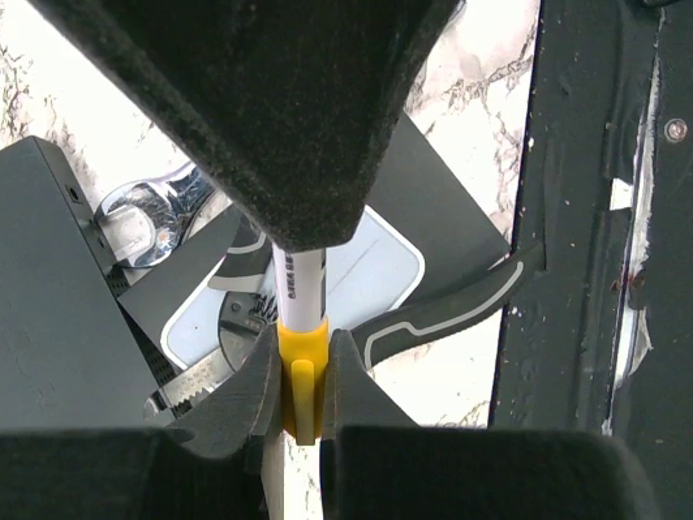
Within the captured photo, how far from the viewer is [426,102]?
0.871 ft

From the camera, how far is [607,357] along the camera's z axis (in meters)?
0.270

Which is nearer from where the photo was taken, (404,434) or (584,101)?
(404,434)

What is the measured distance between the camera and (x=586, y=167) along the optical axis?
27.1 centimetres

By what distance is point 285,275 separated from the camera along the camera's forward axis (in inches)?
3.75

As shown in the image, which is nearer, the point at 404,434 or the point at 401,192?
the point at 404,434

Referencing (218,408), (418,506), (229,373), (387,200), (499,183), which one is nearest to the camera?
(418,506)

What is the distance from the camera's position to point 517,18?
0.878 ft

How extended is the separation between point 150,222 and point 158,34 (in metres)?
0.225

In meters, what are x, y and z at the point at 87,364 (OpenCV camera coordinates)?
(-0.120, 0.048, 0.231)

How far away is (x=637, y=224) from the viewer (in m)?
0.270

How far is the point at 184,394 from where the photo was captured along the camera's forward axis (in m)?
0.204

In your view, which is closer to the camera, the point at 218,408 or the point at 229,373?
the point at 218,408

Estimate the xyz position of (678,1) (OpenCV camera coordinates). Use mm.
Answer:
(170, -132, 267)

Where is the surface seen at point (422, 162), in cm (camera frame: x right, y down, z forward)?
(3.5, -4.5, 24.0)

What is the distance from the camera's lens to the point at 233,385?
0.322 ft

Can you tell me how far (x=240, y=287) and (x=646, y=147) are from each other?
22.2cm

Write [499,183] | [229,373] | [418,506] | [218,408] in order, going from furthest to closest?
[499,183] > [229,373] > [218,408] > [418,506]

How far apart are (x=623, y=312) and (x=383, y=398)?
226 millimetres

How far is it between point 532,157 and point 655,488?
0.189 meters

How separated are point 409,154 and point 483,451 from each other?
0.216m

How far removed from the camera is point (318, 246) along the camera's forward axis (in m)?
0.074

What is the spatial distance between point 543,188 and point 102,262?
22.4cm
